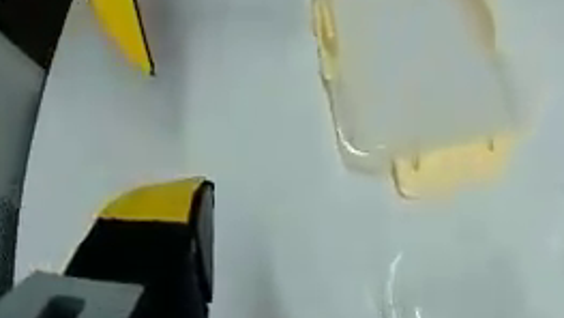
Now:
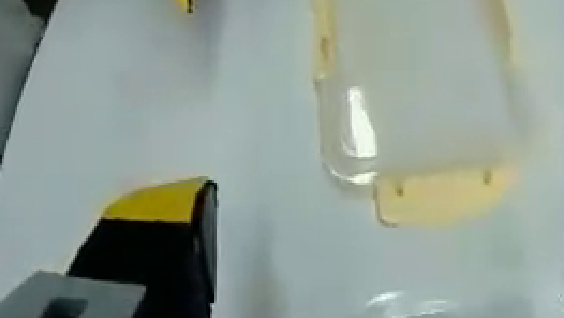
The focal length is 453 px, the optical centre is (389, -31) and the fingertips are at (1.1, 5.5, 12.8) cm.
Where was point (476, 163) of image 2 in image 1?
[477, 137]
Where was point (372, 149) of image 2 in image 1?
[380, 136]
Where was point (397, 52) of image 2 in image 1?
[393, 50]
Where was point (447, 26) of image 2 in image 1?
[434, 24]
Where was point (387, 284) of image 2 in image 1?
[405, 251]
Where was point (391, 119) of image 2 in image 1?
[393, 108]
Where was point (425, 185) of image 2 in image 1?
[437, 159]
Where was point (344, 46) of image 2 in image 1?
[344, 47]
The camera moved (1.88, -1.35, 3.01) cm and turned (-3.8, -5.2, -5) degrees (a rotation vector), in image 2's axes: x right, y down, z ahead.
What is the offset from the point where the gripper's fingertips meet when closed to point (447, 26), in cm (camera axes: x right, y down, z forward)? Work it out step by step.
In image 1: (434, 24)
Lens distortion: small
Without the rotation = (434, 24) rotated by (3.8, 5.2, 5) degrees = (472, 0)
Parallax in y = 0 - 26 = -26 px
Pixels from centre = 0 - (-31) = 31 px
Depth = (focal length × move down - pixels from centre × move ahead) / parallax = (453 × (-1.35) - 31 × 3.01) / (-26) = (-611.55 - 93.31) / (-26) = -704.86 / (-26) = 27.1 cm
Right of the camera = (x - centre x) × depth / focal length = (447 - 389) × 27.1 / 453 = 3.5 cm
Down from the camera = (y - centre y) × depth / focal length = (26 - (-31)) × 27.1 / 453 = 3.4 cm
Offset = (right, down, depth) - fingertips = (3.5, 3.4, 27.1) - (1.1, 5.5, 12.8) = (2.4, -2.1, 14.3) cm
Between the fingers? no
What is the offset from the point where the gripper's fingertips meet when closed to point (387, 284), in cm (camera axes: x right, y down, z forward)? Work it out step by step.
In image 1: (405, 251)
Lens distortion: too large to triangulate
Estimated depth ≈ 16.1 cm
Right of the camera ≈ -0.1 cm
Down from the camera ≈ 13.5 cm
Offset = (right, down, depth) - fingertips = (-0.1, 13.5, 16.1) - (1.1, 5.5, 12.8) = (-1.2, 8.0, 3.3) cm
Between the fingers? no
